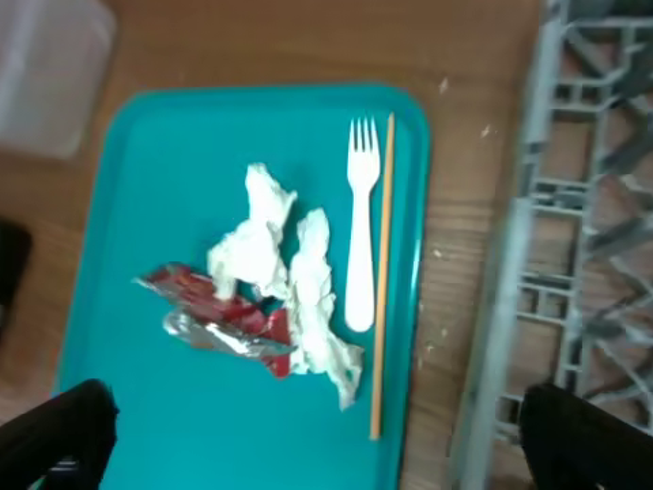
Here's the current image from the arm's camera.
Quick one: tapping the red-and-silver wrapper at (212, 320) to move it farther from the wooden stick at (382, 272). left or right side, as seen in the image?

Right

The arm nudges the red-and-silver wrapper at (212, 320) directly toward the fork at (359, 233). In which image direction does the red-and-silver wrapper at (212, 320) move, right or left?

Right

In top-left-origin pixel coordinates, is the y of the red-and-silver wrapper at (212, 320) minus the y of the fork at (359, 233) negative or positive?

Positive

